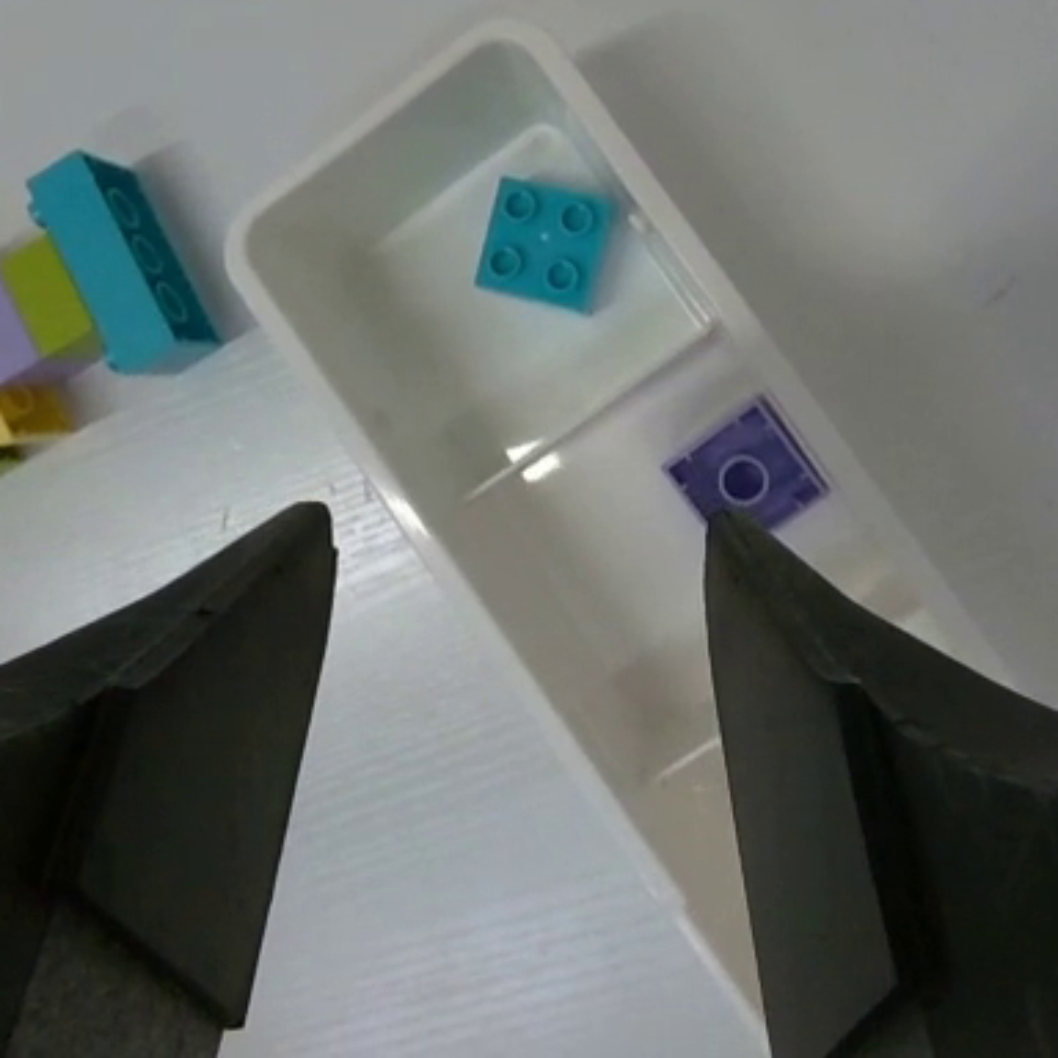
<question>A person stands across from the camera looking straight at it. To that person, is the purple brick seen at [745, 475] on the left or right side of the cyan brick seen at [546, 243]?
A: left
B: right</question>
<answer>A: left</answer>
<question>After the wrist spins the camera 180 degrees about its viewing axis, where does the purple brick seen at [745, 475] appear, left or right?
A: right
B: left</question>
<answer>B: left</answer>
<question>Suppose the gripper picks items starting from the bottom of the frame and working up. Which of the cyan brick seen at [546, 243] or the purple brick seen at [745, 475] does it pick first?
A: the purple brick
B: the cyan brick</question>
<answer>A: the purple brick</answer>
